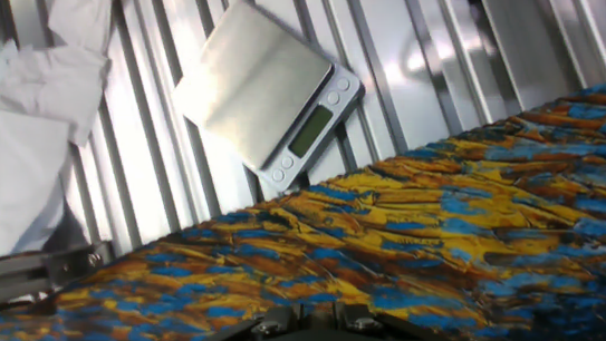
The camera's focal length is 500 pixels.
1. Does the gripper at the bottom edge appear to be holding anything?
Nothing that can be clearly seen
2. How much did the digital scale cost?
I can't tell what the scale cost from this photo.
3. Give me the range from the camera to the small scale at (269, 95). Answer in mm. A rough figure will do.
379 millimeters
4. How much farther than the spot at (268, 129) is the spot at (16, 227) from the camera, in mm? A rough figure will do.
87 millimeters
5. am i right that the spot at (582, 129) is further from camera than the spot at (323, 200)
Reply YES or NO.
NO
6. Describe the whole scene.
A silver digital scale with a small display and round buttons lies on a ridged, shiny metal-looking surface. A surface with a blue, yellow and brown pattern fills the lower right, and there is crumpled white material on the left. Dark gripper parts show at the bottom edge.
